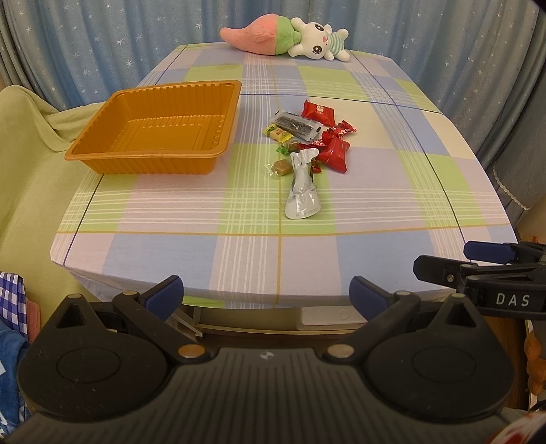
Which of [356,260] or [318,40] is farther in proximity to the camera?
[318,40]

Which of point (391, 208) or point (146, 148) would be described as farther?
point (146, 148)

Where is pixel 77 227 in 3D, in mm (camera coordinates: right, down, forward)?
(-286, 18, 309)

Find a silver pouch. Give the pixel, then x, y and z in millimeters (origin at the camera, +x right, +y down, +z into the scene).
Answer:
(302, 186), at (48, -39, 334)

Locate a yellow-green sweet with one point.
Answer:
(278, 132)

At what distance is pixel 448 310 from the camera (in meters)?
0.068

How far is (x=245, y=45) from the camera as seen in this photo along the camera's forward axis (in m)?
0.635

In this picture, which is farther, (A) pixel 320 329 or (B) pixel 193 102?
(A) pixel 320 329

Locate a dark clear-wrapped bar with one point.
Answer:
(297, 125)

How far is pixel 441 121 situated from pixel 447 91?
58.0cm

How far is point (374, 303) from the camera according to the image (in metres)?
0.106

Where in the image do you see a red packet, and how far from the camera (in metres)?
(317, 111), 0.436 metres

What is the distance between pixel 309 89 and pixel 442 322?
573 mm

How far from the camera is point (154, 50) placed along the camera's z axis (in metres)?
0.804

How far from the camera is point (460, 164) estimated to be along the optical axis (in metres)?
0.409

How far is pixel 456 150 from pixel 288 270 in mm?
470

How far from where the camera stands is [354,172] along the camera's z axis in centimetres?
38.0

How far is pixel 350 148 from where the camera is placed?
414 mm

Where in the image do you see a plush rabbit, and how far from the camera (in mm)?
(321,43), 600 mm

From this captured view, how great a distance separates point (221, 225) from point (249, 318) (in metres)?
0.598

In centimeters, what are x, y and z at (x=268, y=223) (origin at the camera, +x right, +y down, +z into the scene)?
(0.4, 0.9, 32.4)

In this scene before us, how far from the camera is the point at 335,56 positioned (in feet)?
2.143

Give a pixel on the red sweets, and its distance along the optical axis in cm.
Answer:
(333, 150), 36.4 cm
